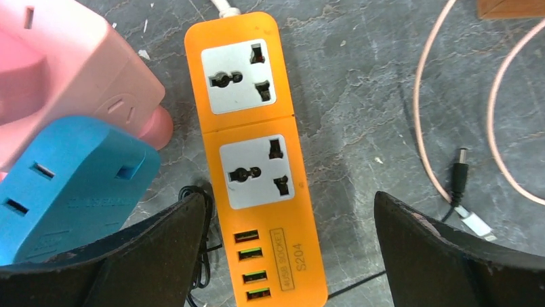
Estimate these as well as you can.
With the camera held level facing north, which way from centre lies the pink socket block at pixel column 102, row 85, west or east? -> west
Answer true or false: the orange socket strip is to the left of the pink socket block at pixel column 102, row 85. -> false
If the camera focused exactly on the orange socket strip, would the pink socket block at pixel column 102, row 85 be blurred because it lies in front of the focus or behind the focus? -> in front of the focus
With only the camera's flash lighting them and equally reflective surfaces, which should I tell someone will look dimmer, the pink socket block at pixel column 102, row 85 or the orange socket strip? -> the orange socket strip
